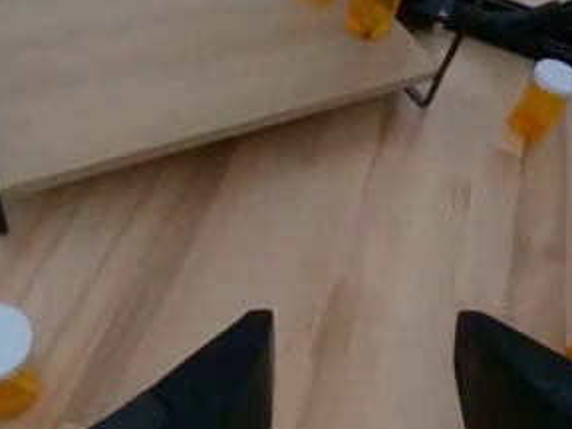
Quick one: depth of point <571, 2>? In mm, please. 671 millimeters
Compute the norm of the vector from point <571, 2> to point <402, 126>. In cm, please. 24.6 centimeters
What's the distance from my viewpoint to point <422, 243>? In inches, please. 20.6 inches
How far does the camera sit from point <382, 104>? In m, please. 0.622 meters
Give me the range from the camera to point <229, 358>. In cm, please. 8.4 centimeters
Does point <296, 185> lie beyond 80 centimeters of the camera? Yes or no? no
